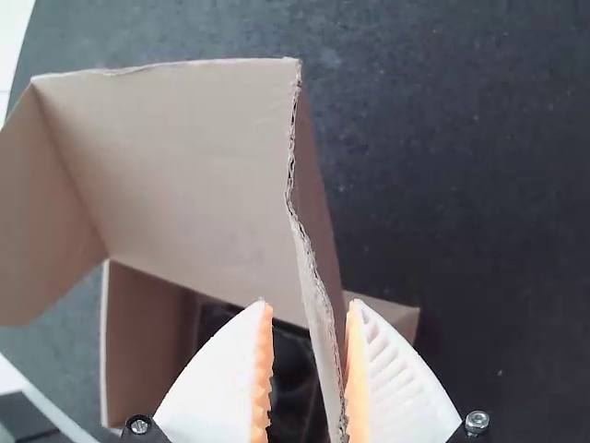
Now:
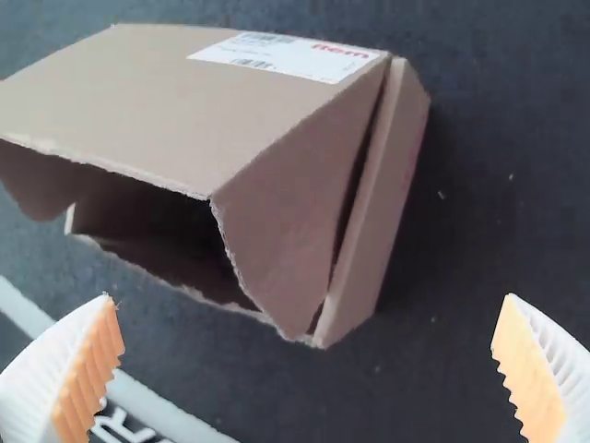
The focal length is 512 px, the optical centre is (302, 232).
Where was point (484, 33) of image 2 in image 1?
[477, 223]
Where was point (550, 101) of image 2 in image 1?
[544, 293]
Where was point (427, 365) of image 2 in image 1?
out of view
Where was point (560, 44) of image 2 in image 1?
[560, 225]
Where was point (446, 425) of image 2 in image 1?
out of view
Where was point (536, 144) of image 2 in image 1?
[527, 338]
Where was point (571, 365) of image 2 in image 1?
on the gripper
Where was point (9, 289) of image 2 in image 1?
[67, 420]
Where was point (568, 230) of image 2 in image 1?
[554, 413]
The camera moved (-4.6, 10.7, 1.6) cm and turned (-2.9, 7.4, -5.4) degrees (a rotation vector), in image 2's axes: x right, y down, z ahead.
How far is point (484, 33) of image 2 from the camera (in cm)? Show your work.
Match in image 1: (477, 223)
Lens distortion: too large to triangulate
Estimated depth ≈ 26.2 cm
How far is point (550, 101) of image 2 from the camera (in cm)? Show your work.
Match in image 1: (544, 293)
Lens distortion: too large to triangulate
Estimated depth ≈ 25.0 cm
